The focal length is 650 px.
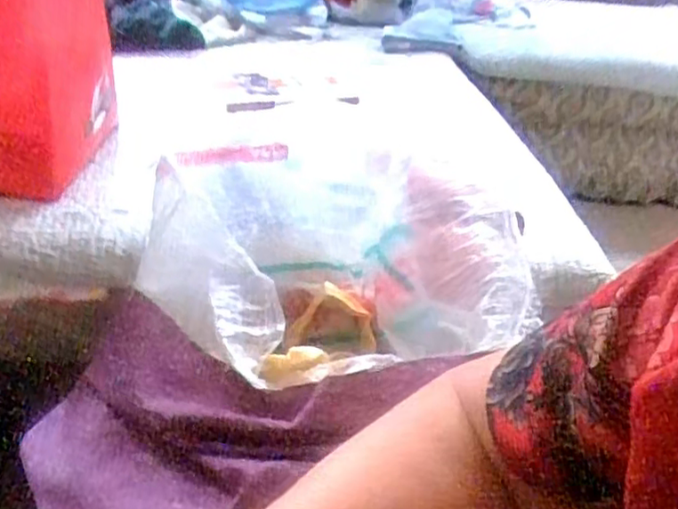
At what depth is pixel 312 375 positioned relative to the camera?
0.514 metres

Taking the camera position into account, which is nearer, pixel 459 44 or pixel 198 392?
pixel 198 392

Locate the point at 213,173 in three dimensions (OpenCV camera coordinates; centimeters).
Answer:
(-11.4, -7.4, 59.5)

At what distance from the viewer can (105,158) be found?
82.1 cm

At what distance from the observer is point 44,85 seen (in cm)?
69.4

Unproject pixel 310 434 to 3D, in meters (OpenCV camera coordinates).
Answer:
(-0.020, 0.126, 0.457)

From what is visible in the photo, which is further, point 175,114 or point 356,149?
point 356,149

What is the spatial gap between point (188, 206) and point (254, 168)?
93 mm

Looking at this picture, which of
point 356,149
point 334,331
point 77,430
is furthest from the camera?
point 356,149

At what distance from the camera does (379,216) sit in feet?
2.098

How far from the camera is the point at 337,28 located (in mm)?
1257

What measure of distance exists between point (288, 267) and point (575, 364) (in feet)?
1.407

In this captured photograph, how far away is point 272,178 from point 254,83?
0.528 metres

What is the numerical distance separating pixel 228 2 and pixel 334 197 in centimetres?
68.2

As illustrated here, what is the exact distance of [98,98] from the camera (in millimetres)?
800

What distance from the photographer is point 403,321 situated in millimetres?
617

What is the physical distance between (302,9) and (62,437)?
79.1 centimetres

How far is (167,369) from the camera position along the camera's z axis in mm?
504

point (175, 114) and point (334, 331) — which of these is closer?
point (334, 331)

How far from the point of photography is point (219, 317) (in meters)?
0.517

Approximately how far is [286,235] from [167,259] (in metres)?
0.133

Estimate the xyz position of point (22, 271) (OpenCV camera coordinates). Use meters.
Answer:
(-0.317, 0.017, 0.657)

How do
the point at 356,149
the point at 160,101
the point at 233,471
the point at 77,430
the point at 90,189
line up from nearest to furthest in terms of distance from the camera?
the point at 233,471 < the point at 77,430 < the point at 90,189 < the point at 160,101 < the point at 356,149
